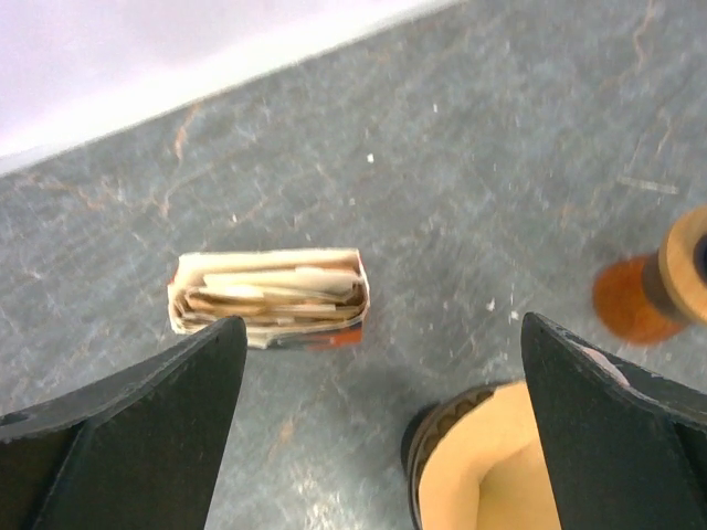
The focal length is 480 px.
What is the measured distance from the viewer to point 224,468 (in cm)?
43.6

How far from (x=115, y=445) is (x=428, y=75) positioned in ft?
1.799

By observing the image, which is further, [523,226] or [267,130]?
[267,130]

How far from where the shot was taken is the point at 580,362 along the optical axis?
0.331ft

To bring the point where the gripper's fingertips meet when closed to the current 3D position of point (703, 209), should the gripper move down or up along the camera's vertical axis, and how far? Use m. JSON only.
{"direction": "up", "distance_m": 0.062}

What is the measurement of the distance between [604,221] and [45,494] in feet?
1.760

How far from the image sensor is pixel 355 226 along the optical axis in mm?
500

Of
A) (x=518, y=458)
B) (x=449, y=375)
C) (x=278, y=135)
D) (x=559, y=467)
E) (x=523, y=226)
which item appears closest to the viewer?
(x=559, y=467)

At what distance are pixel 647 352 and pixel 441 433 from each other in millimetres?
329

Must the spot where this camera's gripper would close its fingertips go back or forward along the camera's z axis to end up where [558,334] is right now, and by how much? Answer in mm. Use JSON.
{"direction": "back", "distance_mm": 30}

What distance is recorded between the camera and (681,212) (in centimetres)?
49.6

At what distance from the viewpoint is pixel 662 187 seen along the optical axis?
505mm

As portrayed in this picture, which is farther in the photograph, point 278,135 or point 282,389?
point 278,135

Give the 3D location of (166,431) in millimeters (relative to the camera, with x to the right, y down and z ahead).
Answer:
(-38, 33, 99)

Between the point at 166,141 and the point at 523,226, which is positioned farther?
the point at 166,141

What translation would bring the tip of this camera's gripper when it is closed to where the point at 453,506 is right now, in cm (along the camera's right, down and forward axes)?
(4.4, 10.9, 10.1)

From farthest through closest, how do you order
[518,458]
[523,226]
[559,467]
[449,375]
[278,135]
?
[278,135]
[523,226]
[449,375]
[518,458]
[559,467]

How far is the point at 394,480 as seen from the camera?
0.429 m

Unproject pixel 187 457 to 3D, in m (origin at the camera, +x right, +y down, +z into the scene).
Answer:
(-0.037, 0.043, 0.108)

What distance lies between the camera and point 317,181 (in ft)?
1.692

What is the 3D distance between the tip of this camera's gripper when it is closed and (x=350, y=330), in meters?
0.233

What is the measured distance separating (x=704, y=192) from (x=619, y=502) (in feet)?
1.821

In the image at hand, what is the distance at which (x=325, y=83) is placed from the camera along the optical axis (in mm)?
552

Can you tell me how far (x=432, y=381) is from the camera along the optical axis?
0.452 meters

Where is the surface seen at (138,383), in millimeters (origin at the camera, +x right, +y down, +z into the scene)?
(-42, 23, 96)

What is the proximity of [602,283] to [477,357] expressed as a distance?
151 mm

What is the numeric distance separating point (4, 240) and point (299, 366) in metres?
0.327
